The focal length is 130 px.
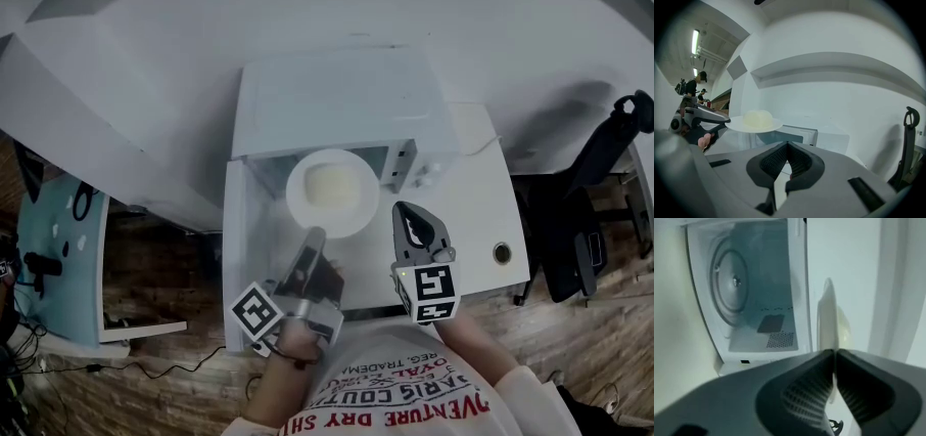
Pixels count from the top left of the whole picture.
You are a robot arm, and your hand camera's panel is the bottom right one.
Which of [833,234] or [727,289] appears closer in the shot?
[727,289]

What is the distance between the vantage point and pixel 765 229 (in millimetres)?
368

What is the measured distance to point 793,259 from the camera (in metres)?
0.21

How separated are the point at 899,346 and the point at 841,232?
63.1 centimetres

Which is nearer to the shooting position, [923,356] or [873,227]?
[873,227]

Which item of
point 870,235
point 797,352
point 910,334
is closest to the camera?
point 797,352

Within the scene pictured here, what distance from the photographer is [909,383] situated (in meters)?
0.05

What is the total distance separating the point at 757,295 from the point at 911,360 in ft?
2.57

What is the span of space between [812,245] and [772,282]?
20.1 centimetres

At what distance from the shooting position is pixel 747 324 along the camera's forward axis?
0.42 meters

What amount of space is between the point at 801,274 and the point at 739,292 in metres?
0.24

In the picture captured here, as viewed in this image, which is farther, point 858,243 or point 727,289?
point 858,243

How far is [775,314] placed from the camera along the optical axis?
1.527ft

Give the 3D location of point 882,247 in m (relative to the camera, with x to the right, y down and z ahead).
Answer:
(0.362, -0.306, 0.384)

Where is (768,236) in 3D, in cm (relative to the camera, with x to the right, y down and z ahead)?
(-9.0, -28.9, 39.4)

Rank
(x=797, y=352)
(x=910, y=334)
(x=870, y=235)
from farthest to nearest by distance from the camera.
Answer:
(x=910, y=334) → (x=870, y=235) → (x=797, y=352)

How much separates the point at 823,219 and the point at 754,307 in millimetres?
403

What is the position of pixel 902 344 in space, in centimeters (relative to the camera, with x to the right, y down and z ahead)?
(53.9, 12.8, 54.0)

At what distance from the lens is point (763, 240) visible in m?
0.41

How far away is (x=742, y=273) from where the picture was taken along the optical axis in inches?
16.02

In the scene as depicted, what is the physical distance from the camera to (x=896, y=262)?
0.41 metres

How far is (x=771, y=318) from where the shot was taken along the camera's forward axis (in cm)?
44.6

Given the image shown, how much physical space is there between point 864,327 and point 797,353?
0.45m
